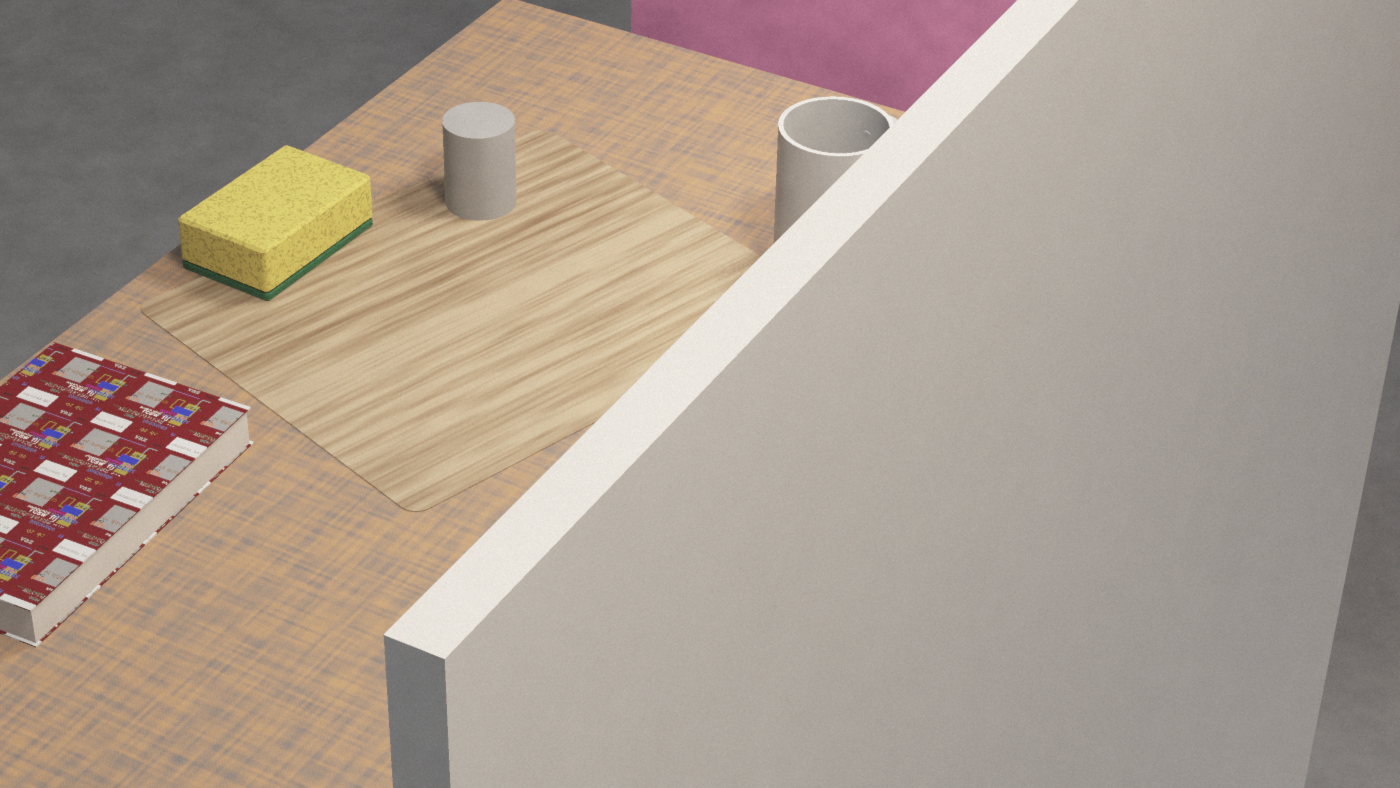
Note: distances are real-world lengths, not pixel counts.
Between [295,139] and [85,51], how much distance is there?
1.089ft

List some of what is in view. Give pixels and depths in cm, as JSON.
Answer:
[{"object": "sponge", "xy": [276, 222], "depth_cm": 178.5}]

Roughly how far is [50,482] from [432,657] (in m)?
0.863

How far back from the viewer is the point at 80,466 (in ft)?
5.248

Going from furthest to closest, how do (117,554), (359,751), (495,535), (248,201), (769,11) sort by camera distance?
(769,11) > (248,201) > (117,554) > (359,751) > (495,535)

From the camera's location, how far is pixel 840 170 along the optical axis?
5.649ft

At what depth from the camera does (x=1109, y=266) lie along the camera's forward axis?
4.060ft

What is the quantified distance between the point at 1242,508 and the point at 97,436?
659 millimetres

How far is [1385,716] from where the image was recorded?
2.451 meters

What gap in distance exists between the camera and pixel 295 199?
5.929ft

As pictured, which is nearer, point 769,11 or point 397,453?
point 397,453

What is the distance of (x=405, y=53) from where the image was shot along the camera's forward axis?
11.031 ft

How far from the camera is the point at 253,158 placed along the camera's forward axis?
316.3 centimetres

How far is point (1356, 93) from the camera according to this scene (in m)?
1.573

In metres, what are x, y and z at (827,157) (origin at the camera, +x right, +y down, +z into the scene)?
(0.077, -0.143, 1.717)

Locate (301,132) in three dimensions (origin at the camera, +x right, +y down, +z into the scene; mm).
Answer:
(-450, -295, 3210)

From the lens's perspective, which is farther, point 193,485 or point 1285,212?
point 193,485

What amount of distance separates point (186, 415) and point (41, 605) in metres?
0.173
